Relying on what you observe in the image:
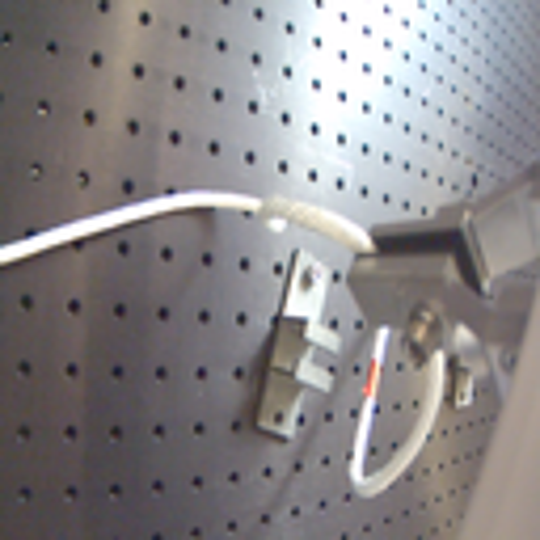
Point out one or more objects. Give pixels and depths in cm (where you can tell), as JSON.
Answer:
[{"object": "cable", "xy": [145, 208]}, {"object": "clip", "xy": [301, 348], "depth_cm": 27.0}]

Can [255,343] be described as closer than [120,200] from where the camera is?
No

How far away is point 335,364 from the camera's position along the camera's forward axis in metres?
0.31

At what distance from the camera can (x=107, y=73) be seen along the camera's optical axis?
216 mm

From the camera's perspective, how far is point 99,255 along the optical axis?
21.6 centimetres

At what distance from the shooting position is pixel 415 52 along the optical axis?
0.36 m

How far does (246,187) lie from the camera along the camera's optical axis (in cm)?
26.5

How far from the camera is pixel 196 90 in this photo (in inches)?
9.66

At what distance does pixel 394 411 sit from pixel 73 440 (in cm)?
24.3

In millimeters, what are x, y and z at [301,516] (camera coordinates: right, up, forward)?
(19, -127, 290)

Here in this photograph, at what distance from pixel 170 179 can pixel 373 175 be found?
16.0 cm

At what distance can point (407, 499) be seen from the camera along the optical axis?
1.165 ft

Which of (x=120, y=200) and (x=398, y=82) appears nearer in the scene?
(x=120, y=200)

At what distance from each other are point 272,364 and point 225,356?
30mm

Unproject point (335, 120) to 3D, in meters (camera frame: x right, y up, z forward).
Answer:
(0.043, 0.082, 0.306)

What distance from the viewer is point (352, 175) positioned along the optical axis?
0.32 metres

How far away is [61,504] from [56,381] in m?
0.05

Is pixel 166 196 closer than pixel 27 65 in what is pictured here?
No
